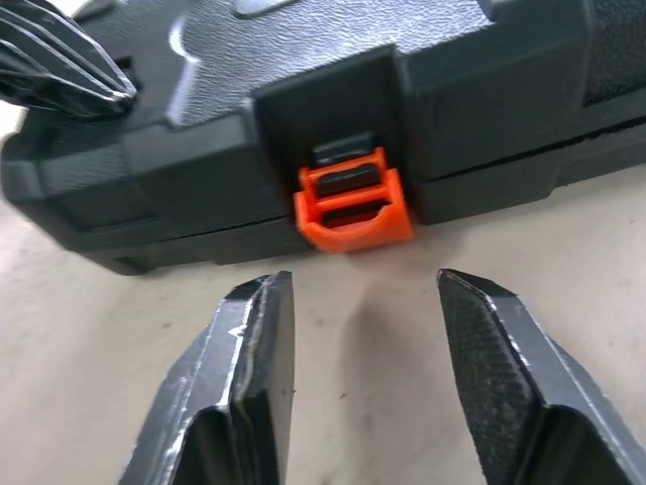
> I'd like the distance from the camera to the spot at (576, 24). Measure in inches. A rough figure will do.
3 inches
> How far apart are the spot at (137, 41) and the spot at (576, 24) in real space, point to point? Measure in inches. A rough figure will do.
5 inches
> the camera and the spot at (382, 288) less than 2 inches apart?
no
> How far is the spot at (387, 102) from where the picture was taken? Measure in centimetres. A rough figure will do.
10 centimetres
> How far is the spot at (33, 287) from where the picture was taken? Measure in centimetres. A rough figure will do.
19 centimetres
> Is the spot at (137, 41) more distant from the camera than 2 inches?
yes
